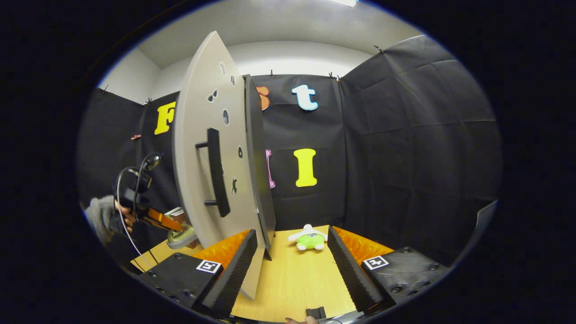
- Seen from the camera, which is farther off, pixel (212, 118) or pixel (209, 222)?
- pixel (212, 118)
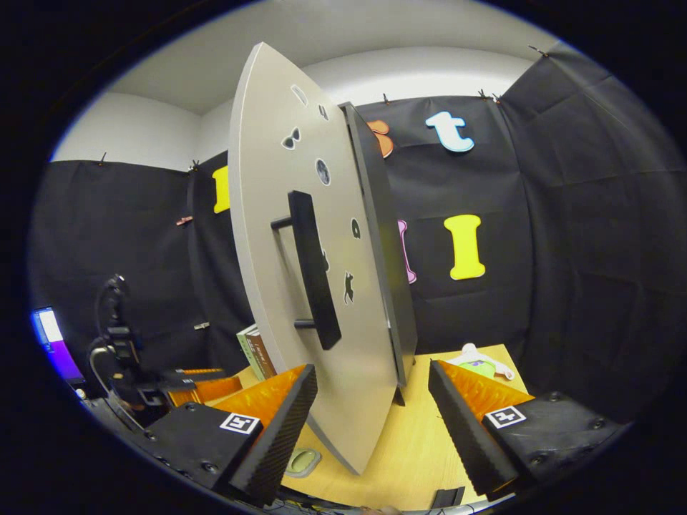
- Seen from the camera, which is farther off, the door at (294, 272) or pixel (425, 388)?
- pixel (425, 388)
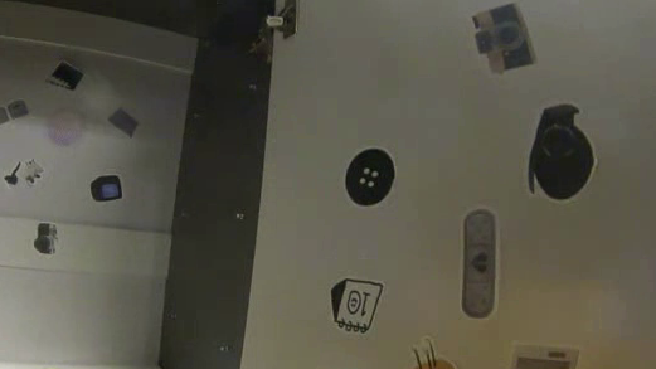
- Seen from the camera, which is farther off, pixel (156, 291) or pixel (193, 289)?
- pixel (156, 291)
